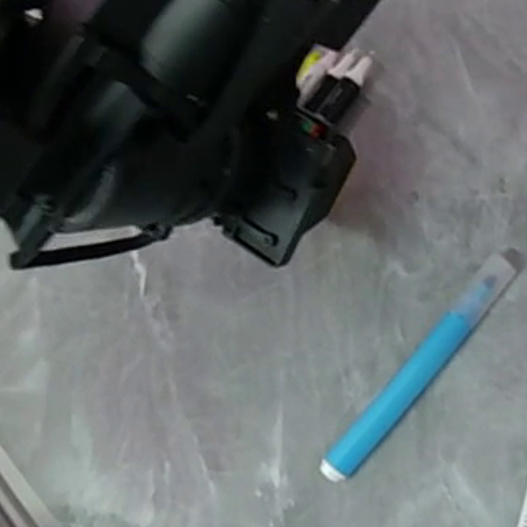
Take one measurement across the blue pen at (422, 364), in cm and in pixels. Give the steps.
True span ~ 13.4 cm
Edge pixels: (329, 477), (509, 261)
Span in the image = sqrt((509 - 329)**2 + (477 - 261)**2) = 281 px
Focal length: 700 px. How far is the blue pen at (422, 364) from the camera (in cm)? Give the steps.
Depth = focal length * true span / span in the image = 700 * 13.4 / 281 = 33.4 cm
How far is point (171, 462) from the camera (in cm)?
38.4
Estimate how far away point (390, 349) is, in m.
0.345
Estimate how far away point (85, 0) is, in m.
0.189
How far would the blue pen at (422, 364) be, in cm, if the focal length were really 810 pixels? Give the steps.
Depth = focal length * true span / span in the image = 810 * 13.4 / 281 = 38.6 cm
